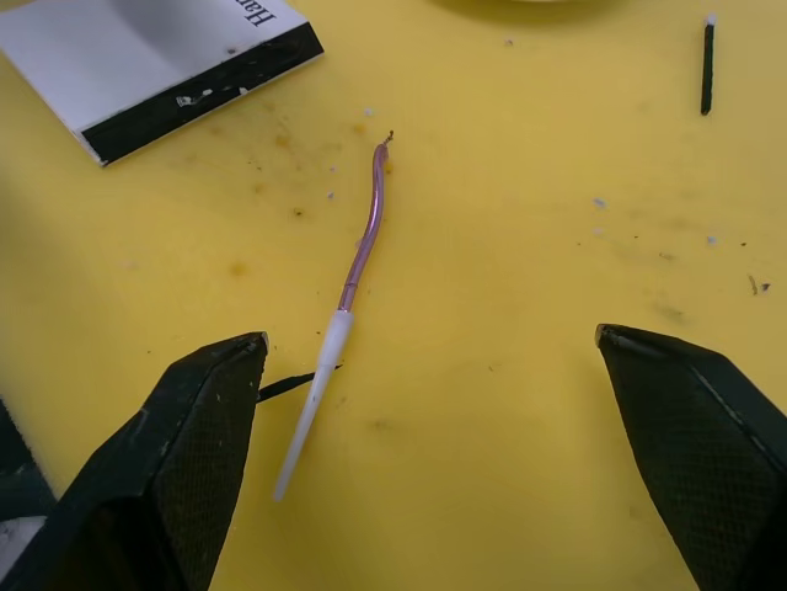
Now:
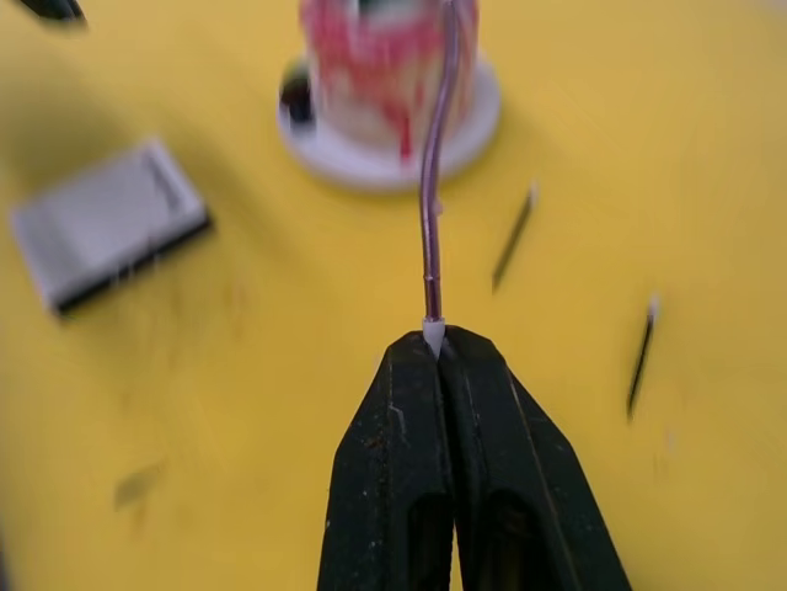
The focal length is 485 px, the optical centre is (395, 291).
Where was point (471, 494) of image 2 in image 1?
on the gripper
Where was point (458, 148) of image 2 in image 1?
out of view
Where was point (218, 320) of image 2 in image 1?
[354, 159]
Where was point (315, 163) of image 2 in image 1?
out of view
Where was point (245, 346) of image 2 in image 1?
[404, 188]
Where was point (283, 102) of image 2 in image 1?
out of view
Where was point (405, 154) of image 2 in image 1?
out of view
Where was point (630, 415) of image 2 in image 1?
out of view
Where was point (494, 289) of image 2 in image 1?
[703, 118]
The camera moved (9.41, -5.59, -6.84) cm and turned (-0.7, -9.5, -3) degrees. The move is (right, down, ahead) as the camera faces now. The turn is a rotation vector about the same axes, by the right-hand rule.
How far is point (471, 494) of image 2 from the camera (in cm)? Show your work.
Match in image 1: it moves with the camera, so can't triangulate
Depth by eye ≈ 6.2 cm
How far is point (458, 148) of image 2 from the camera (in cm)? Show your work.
Match in image 1: out of view, so can't triangulate
Depth by eye ≈ 24.2 cm
